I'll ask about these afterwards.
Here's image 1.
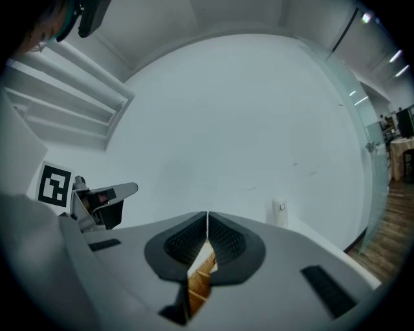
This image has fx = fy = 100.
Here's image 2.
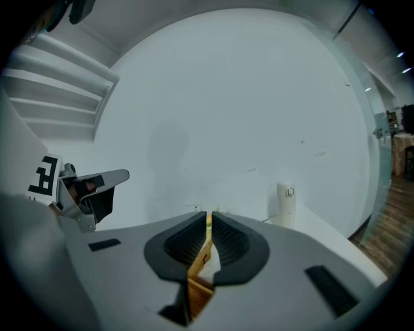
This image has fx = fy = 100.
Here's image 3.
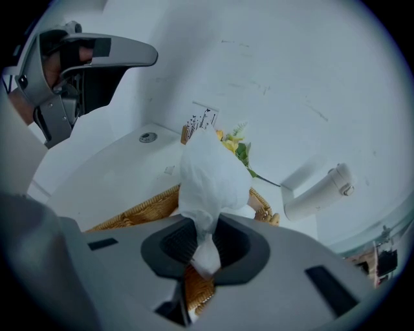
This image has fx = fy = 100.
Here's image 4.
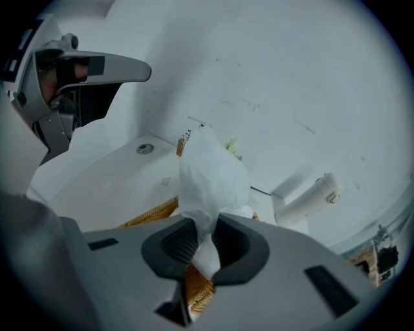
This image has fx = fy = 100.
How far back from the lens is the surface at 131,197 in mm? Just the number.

190

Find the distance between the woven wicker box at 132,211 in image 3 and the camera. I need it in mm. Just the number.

89

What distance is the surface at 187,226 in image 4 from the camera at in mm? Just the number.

79

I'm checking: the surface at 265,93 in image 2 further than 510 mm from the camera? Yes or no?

no

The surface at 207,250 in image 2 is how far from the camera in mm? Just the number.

232

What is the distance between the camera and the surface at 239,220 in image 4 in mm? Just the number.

81

